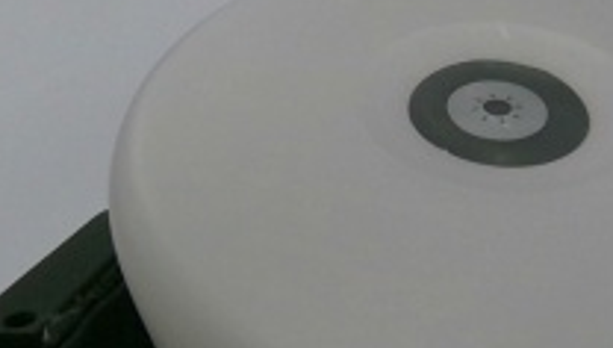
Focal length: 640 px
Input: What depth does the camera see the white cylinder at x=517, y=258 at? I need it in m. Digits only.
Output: 0.054
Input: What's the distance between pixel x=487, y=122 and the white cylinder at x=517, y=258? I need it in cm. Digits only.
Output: 1.8
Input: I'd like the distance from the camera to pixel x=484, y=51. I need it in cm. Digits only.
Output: 7.5
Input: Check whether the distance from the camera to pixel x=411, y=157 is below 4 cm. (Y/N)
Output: N
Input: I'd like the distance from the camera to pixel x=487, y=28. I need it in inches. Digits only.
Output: 3.1
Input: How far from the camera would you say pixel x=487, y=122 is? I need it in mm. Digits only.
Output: 67
